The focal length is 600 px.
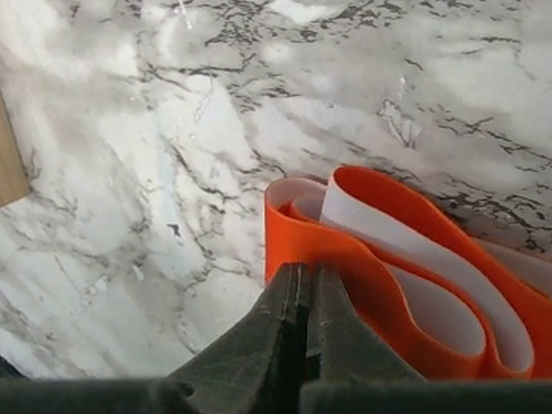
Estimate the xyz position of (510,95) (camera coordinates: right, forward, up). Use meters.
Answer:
(0.048, 0.118, 0.023)

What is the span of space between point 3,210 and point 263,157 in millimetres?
222

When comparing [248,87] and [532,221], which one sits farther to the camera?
[248,87]

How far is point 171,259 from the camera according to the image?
0.791 feet

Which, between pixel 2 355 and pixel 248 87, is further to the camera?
pixel 2 355

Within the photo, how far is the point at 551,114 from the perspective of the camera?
0.11m

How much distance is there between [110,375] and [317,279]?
0.25 m

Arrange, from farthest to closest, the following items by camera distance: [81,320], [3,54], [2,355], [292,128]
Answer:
1. [2,355]
2. [81,320]
3. [3,54]
4. [292,128]

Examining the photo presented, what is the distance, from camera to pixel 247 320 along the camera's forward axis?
10.4 centimetres

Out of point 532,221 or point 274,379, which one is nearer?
point 274,379

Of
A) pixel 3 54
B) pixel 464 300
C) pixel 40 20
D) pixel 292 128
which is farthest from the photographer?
pixel 3 54

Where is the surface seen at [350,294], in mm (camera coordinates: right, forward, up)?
(17, 134, -20)

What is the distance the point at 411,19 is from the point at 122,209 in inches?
6.29

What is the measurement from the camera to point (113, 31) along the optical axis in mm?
202

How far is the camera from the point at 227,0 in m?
0.16

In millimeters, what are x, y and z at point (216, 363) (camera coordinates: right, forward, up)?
(-8, 85, -22)

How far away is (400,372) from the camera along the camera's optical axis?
80 millimetres

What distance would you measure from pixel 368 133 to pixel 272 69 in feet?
0.11

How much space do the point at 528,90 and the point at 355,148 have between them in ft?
0.16

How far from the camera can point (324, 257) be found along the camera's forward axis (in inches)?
5.51

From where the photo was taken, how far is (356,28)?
13.6cm

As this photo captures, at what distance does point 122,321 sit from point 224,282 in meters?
0.10

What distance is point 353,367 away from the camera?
0.266 ft
